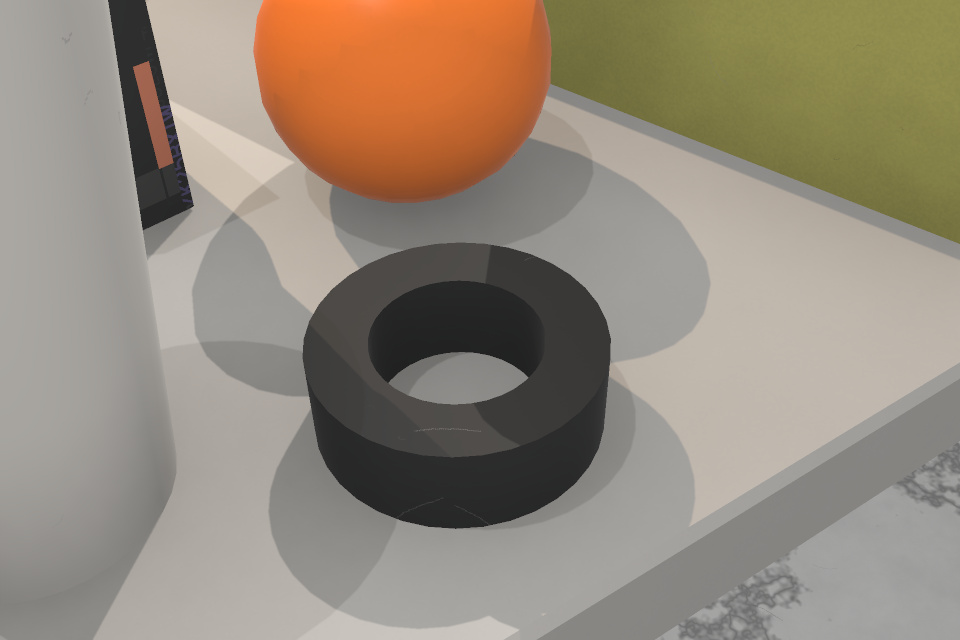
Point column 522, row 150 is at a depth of 11 inches.
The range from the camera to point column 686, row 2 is 10 inches.
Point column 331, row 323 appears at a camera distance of 8 inches.
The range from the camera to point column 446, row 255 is 8 inches.
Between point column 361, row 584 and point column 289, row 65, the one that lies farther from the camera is point column 289, row 65.
